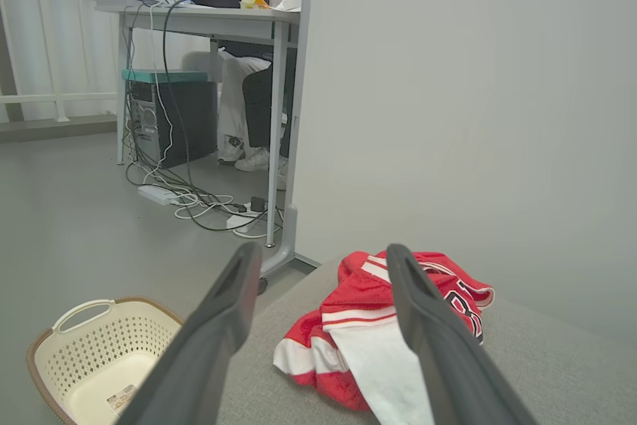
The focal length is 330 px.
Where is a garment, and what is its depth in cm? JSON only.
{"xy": [344, 355], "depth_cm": 29.0}
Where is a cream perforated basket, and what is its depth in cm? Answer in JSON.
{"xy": [91, 358], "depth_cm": 68.8}
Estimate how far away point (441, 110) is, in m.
0.733
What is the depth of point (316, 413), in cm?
30.1
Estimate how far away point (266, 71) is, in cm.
200.9
